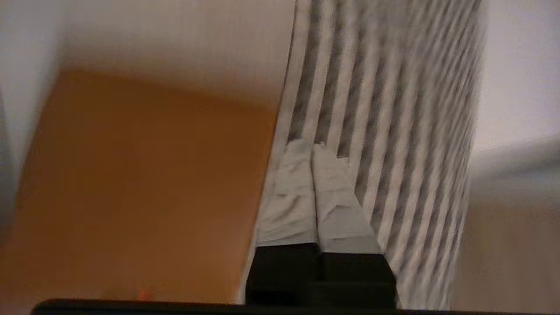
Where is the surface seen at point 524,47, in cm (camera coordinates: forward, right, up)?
(47.6, 41.6, 19.0)

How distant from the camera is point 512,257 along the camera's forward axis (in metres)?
1.100

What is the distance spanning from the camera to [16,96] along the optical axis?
28.2cm

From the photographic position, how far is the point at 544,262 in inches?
44.09

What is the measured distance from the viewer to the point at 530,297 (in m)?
1.094

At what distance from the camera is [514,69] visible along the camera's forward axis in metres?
0.464

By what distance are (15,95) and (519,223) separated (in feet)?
4.985

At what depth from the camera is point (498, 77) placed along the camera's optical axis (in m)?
0.454

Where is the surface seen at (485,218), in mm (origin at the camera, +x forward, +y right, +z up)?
(1099, 809, -224)

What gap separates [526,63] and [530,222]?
1.003 m

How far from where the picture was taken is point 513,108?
45.1 centimetres

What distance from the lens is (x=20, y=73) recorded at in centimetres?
29.1

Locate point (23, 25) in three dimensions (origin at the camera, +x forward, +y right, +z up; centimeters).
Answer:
(30.6, -26.9, 14.4)

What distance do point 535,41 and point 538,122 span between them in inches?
5.65

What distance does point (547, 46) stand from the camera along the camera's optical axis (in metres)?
0.486

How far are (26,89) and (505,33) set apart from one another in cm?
67.4
